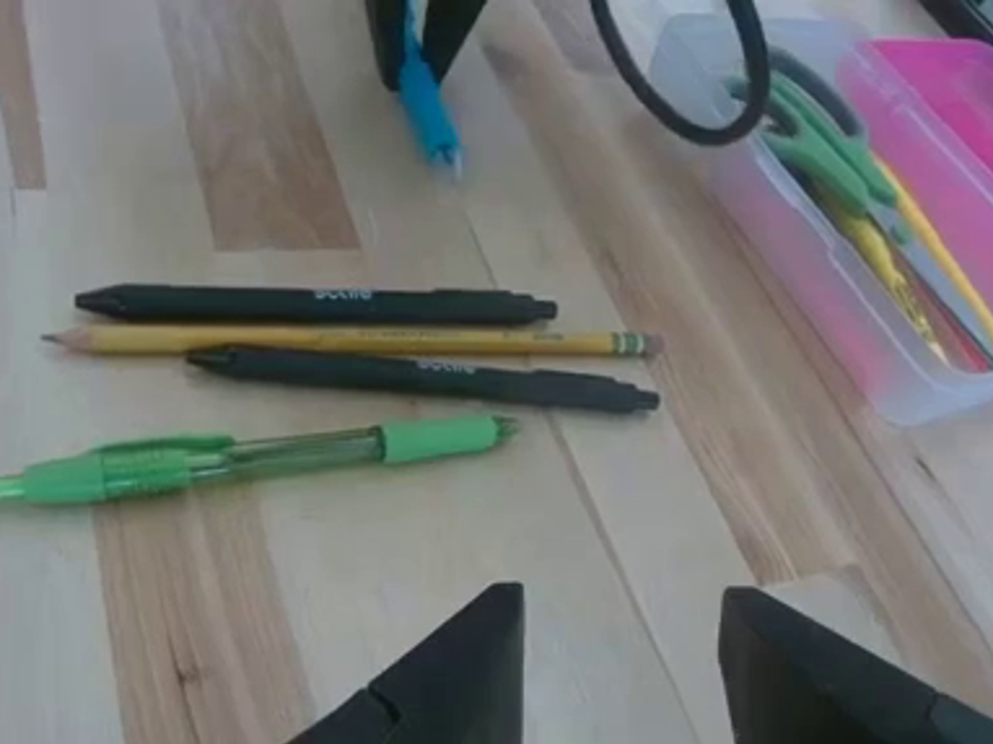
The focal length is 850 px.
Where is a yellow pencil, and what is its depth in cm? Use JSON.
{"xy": [97, 338], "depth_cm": 22.6}
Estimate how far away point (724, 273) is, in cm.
34.8
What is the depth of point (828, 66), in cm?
42.7
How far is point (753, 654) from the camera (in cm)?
9.3
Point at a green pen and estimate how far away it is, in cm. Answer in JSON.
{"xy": [156, 465], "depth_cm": 20.7}
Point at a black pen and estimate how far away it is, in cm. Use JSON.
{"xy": [294, 366], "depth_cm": 24.0}
